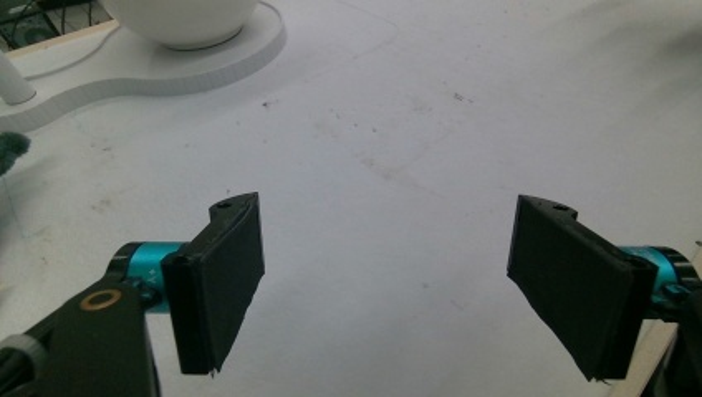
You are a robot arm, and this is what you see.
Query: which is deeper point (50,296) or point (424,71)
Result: point (424,71)
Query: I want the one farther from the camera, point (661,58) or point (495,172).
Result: point (661,58)
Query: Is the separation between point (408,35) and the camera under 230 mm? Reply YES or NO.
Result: NO
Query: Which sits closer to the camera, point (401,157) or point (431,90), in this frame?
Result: point (401,157)
